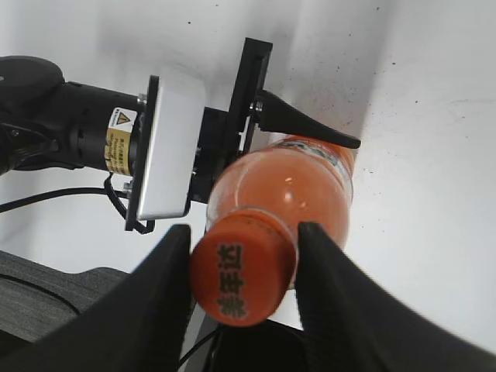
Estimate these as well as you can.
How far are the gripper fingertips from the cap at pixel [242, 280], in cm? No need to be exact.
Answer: around 2 cm
